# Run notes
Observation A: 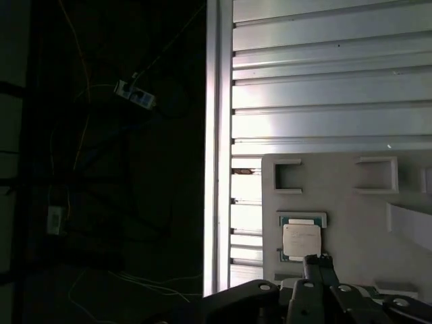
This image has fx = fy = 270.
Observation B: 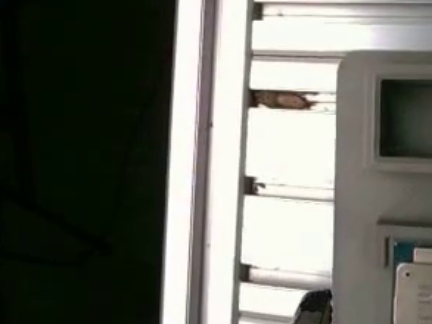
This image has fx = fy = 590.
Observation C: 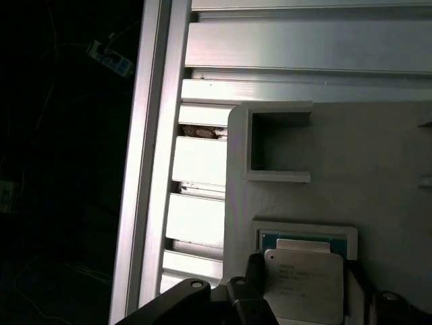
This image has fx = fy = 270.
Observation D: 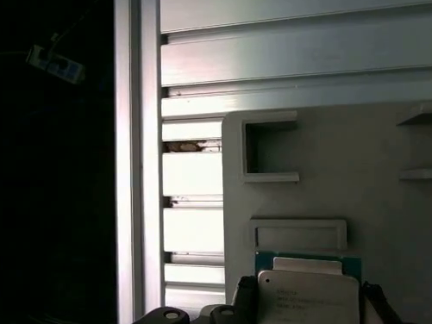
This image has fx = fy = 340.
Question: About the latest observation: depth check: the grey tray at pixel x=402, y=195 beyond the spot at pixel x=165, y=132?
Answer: no

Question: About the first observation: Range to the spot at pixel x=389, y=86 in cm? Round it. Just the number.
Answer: 31

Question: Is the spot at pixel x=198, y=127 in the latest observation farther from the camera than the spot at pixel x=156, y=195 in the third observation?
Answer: yes

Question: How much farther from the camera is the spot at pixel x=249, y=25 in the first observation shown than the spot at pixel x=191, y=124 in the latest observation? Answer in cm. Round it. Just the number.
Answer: 12

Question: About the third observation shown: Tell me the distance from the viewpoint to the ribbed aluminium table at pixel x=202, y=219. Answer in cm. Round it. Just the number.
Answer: 18

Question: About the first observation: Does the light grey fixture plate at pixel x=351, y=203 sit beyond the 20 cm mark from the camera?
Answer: yes

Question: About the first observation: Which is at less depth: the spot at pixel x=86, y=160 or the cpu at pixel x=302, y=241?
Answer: cpu at pixel x=302, y=241

